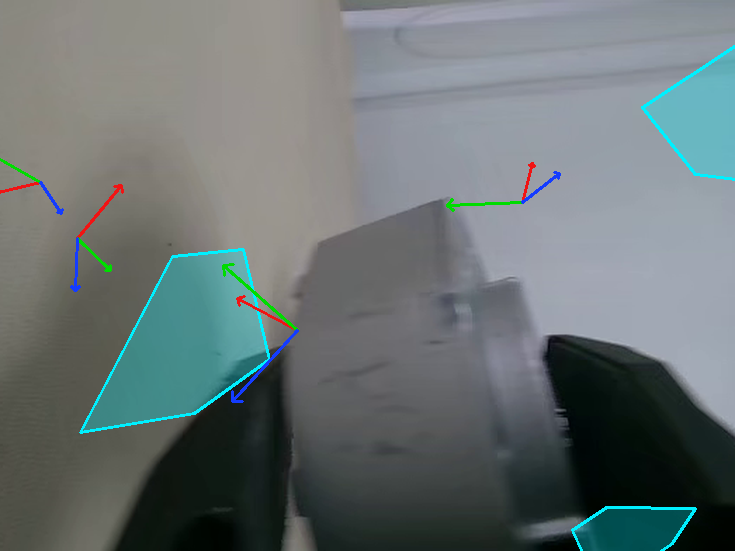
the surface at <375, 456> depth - 7.5 centimeters
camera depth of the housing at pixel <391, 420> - 7.4 centimeters
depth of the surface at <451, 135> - 90.3 centimeters
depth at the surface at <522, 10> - 93.0 centimeters
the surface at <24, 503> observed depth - 8.2 centimeters
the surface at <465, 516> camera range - 7.1 centimeters
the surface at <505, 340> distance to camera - 8.6 centimeters
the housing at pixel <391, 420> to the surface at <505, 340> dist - 2.4 centimeters
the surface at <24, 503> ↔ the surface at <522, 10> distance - 101.8 centimeters
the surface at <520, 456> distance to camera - 7.7 centimeters
